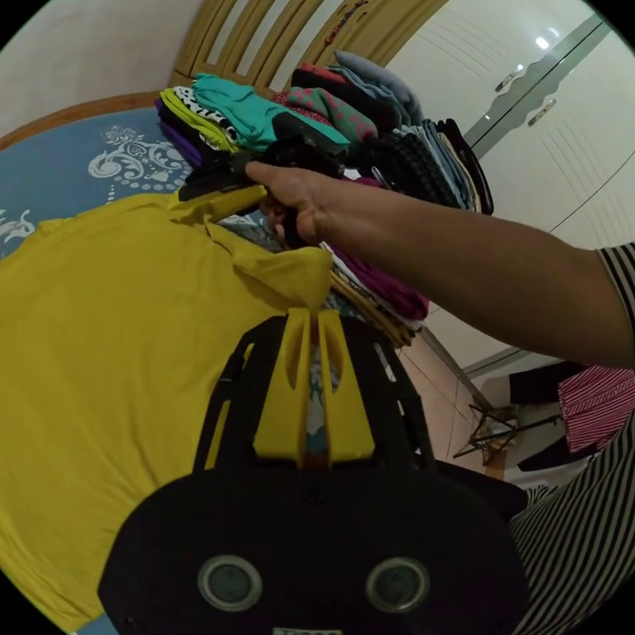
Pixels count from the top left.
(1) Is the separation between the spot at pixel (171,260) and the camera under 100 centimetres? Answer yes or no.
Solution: Yes
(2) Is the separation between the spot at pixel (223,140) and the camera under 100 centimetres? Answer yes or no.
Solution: Yes
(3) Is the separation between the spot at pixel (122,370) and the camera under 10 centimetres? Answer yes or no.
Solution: No
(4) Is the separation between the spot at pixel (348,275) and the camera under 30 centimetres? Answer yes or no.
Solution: No
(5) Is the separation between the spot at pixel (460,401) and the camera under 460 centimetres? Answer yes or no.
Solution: Yes
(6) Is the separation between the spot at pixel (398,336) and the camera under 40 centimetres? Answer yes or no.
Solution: No
